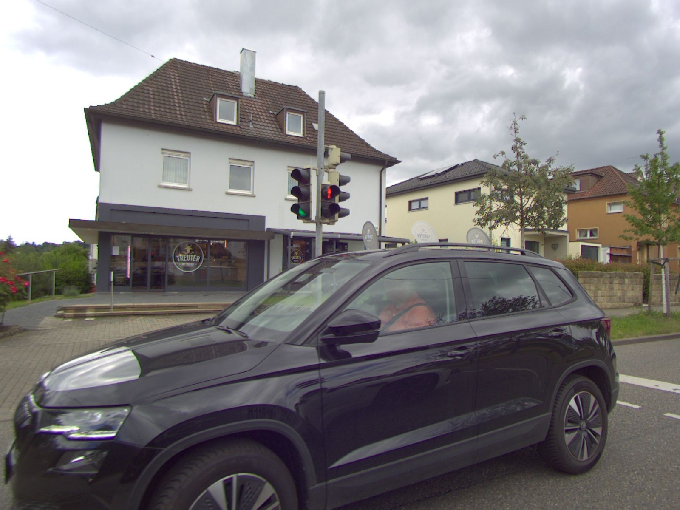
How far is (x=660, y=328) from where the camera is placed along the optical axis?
1056 centimetres

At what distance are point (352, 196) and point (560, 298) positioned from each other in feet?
57.3

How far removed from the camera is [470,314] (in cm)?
270

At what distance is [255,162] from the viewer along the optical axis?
59.4 feet

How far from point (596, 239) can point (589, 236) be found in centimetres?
54

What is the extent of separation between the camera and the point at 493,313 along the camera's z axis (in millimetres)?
2862

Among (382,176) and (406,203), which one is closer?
(382,176)

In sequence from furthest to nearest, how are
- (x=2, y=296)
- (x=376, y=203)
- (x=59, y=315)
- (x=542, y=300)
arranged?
(x=376, y=203) > (x=59, y=315) > (x=2, y=296) > (x=542, y=300)

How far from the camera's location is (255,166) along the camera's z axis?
710 inches

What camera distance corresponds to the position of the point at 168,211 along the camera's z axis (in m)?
16.3

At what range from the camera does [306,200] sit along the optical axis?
22.0 ft

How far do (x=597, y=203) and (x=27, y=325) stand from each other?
120 feet

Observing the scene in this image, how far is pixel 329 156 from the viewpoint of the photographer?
6976mm

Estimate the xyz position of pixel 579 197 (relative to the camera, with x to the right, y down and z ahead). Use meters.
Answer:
(19.11, -4.38, 34.30)

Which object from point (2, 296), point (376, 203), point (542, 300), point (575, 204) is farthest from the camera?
point (575, 204)

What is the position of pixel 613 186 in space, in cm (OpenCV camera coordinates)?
(2052, -497, 3241)

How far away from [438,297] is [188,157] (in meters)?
15.9

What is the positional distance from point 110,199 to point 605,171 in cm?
3729

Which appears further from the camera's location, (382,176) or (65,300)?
(382,176)

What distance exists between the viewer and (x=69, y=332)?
836 cm

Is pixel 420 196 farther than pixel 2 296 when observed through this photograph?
Yes

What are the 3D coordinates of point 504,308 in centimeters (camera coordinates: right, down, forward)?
(109, 34, 283)

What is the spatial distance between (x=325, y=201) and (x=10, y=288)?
22.4ft
